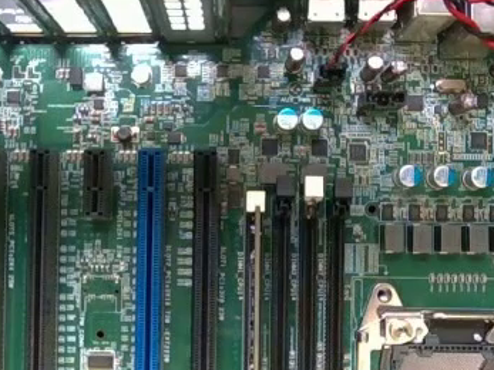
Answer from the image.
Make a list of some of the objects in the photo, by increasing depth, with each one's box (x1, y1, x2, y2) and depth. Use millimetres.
silver capacitor: [360, 56, 386, 83]; 203 mm
silver capacitor: [285, 47, 306, 74]; 203 mm
silver capacitor: [463, 165, 494, 191]; 204 mm
black RAM slot: [83, 148, 114, 221]; 205 mm

